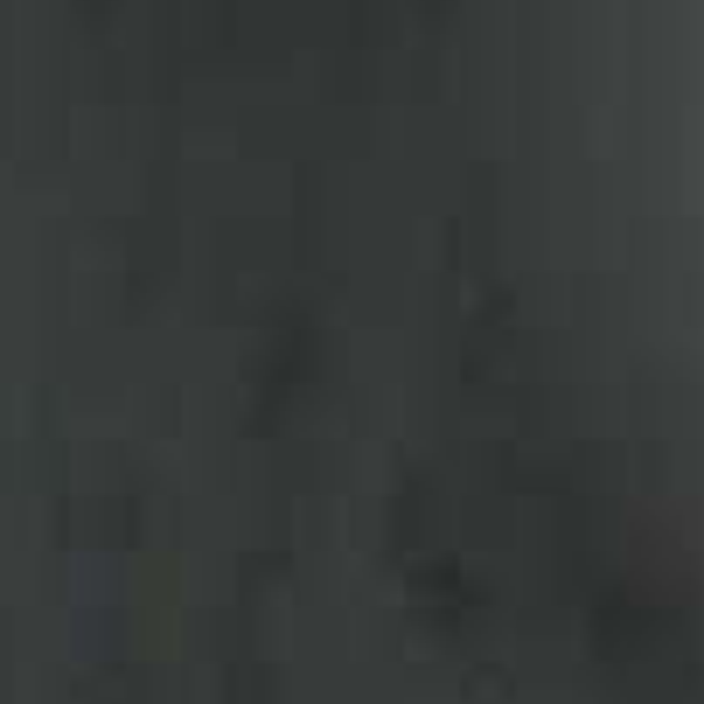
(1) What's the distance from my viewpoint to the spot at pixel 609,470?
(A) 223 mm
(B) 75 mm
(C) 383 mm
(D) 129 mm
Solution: (A)
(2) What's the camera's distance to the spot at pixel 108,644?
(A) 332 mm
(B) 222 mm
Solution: (B)
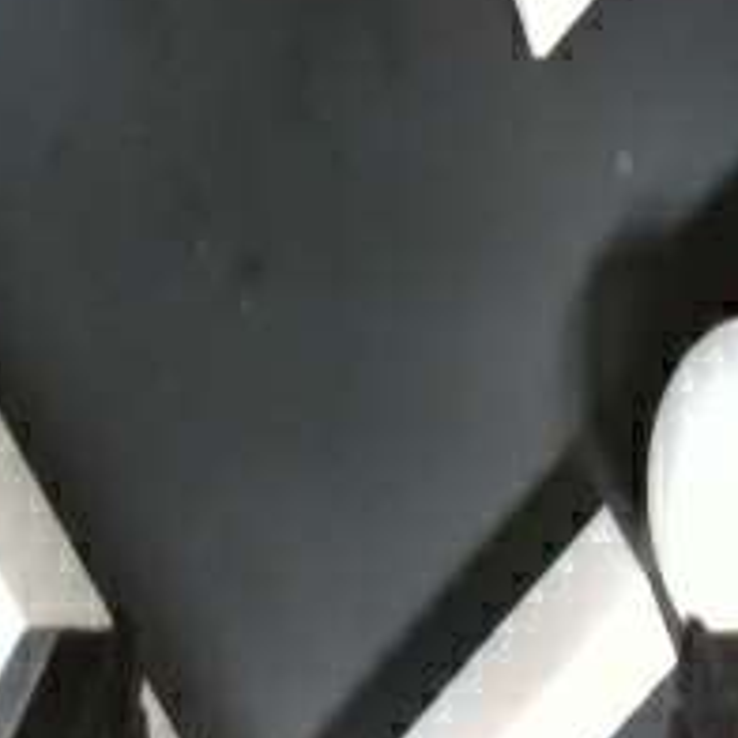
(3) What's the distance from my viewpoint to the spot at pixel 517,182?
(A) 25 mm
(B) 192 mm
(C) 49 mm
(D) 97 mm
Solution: (B)
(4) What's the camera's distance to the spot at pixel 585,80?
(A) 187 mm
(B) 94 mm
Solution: (A)
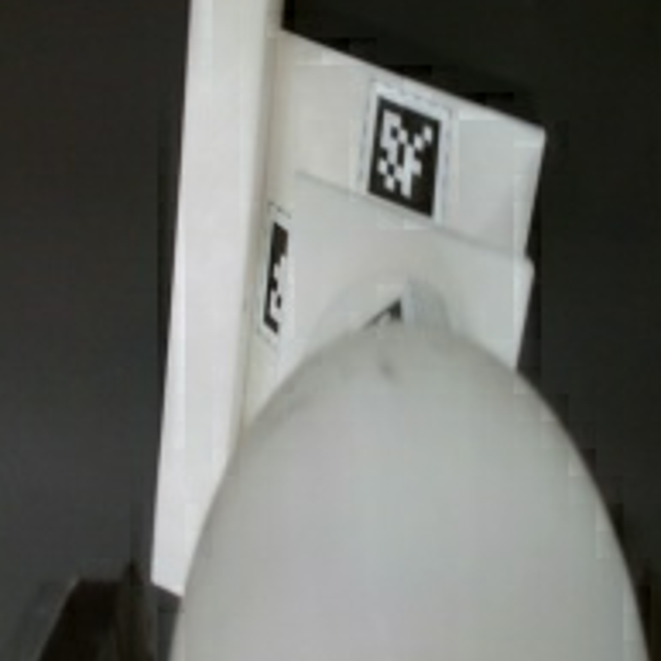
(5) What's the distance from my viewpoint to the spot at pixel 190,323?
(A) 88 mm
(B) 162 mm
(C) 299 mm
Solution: (B)
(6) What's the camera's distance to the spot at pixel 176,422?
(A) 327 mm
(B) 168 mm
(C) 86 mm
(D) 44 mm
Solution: (B)
